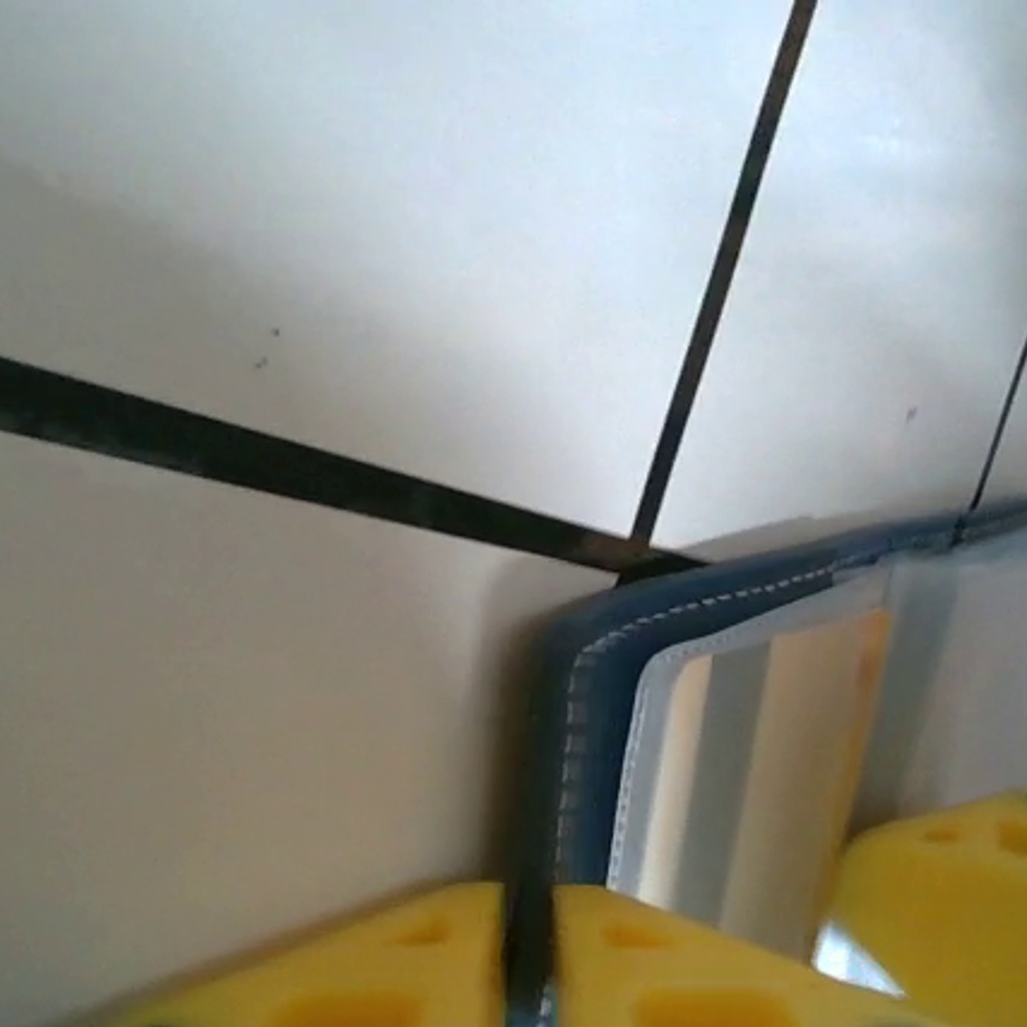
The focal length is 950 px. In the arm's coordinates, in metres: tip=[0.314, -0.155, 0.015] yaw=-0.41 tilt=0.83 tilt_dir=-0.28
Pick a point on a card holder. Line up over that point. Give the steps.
Card holder: at (573, 698)
Where the gripper would land: (484, 900)
Offset right in the image ≈ 0.006 m
Offset up in the image ≈ 0.023 m
Image right, in the arm's axes = (cos(yaw), sin(yaw)) = (cos(-0.41), sin(-0.41)) = (0.917, -0.399)
Image up, in the arm's axes = (-sin(yaw), cos(yaw)) = (0.399, 0.917)
Move = offset right * image right + offset up * image up = 0.006 * (0.917, -0.399) + 0.023 * (0.399, 0.917) = (0.015, 0.019) m
Target = tip + move = (0.314, -0.155) + (0.015, 0.019) = (0.329, -0.136) m
Distance to move = sqrt(0.015^2 + 0.019^2) = 0.024 m
Lined up already (within 0.02 m)? 0.024 >= 0.02, so no
